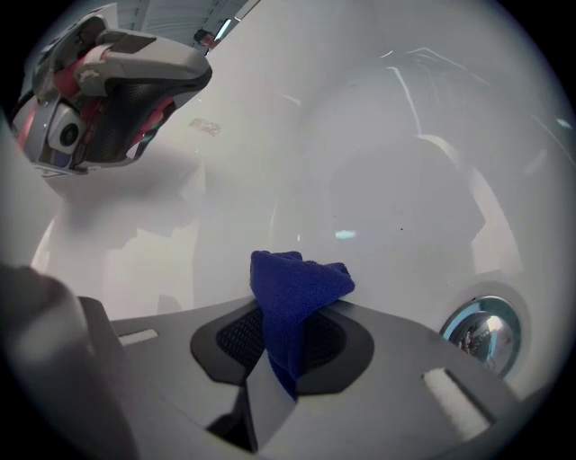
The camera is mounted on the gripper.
Prompt: Is point <274, 316> at a shallower depth than point <162, 258>? Reply YES or NO.
Response: YES.

Prompt: Give the 3D distance separating point <162, 258> and point <279, 154>. Measure in cm. No need to be exact.
Response: 30

Prompt: Which is closer to the camera if you compare point <279, 154> and point <287, 114>?
Response: point <279, 154>

Prompt: How far is the folded blue cloth located at <296, 282> from where the picture was taken? Measure in cm. No need to be exact.
Response: 8

